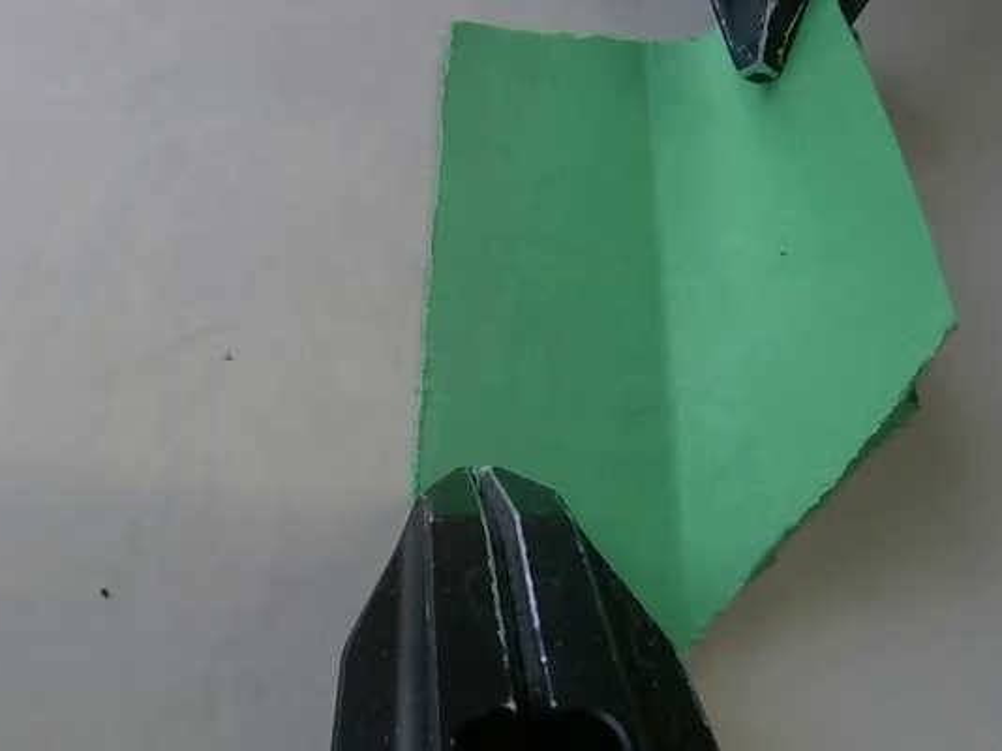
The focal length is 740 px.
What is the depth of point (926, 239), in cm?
8.5
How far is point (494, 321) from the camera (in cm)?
11.3
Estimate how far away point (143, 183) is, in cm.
12.7
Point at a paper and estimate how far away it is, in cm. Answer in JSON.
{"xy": [689, 301], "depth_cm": 11.2}
